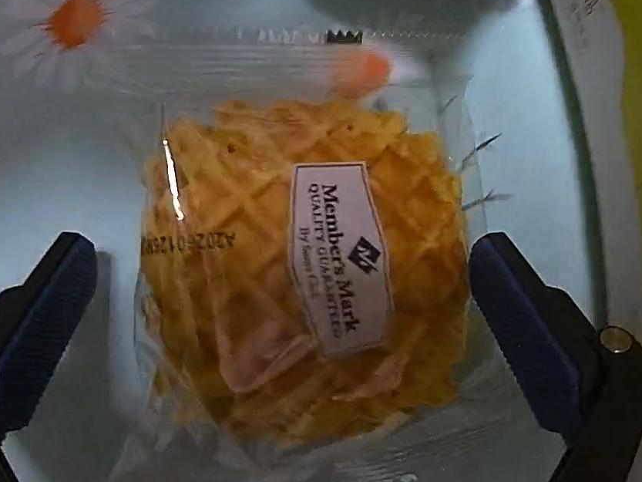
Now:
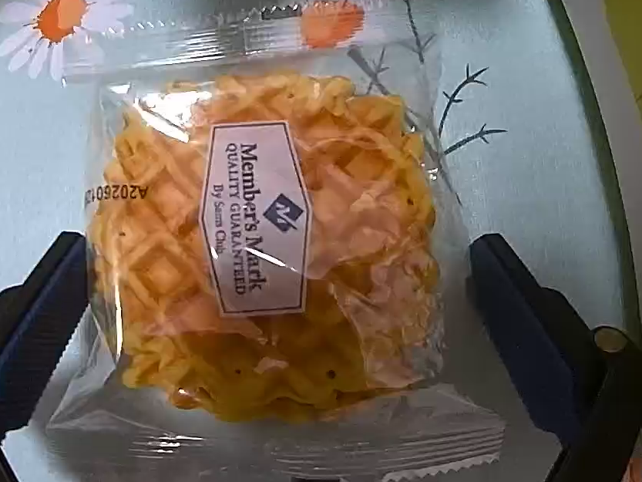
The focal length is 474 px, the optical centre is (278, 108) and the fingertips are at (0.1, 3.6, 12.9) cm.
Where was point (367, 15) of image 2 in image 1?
[395, 70]
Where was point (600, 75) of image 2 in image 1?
[602, 153]
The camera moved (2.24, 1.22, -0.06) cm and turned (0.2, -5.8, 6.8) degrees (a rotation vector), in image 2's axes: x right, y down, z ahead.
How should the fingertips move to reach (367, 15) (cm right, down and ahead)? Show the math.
In image 1: (395, 70)
Lens distortion: small
Corrected for the turn = (395, 70) rotated by (-0.2, 5.8, -6.8) degrees = (442, 54)
Parallax in x = 442 - 367 = 75 px
Pixels from centre = 442 - 278 = 164 px
Depth = (focal length · move right - pixels from centre · move ahead) / parallax = (474 · 2.24 - 164 · (-0.06)) / 75 = (1061.76 - (-9.84)) / 75 = 1071.6 / 75 = 14.3 cm
Right of the camera = (x - centre x) · depth / focal length = (367 - 278) · 14.3 / 474 = 2.7 cm
Down from the camera = (y - centre y) · depth / focal length = (15 - 108) · 14.3 / 474 = -2.8 cm
From the fingertips = (right, down, depth) - fingertips = (2.7, -2.8, 14.3) - (0.1, 3.6, 12.9) = (2.6, -6.4, 1.4) cm
If I closed now, would that point be between the fingertips? no
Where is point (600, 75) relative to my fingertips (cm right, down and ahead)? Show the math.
In image 1: (602, 153)
Lens distortion: too large to triangulate
Depth by eye ≈ 11.2 cm
Right of the camera ≈ 9.2 cm
Down from the camera ≈ -0.9 cm
From the fingertips = (right, down, depth) - fingertips = (9.2, -0.9, 11.2) - (0.1, 3.6, 12.9) = (9.1, -4.5, -1.7) cm
If I closed now, would that point be between the fingertips? no
